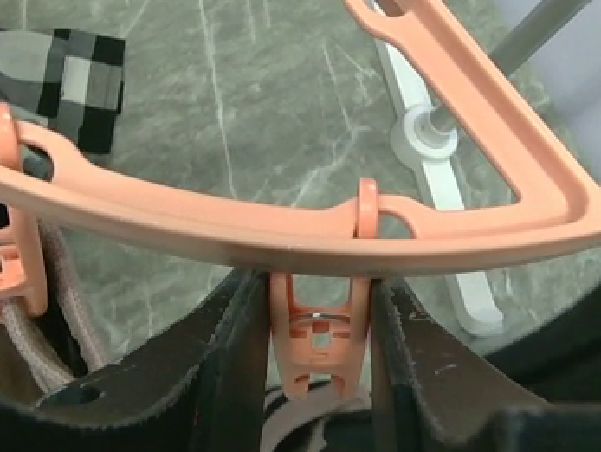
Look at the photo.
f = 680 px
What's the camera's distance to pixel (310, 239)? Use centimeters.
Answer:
11.5cm
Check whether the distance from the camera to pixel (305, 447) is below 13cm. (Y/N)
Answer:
N
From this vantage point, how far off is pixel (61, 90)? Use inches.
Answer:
20.5in
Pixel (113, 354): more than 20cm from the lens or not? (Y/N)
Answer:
Y
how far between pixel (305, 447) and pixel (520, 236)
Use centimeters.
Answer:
15.6cm
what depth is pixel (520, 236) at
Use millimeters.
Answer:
119mm
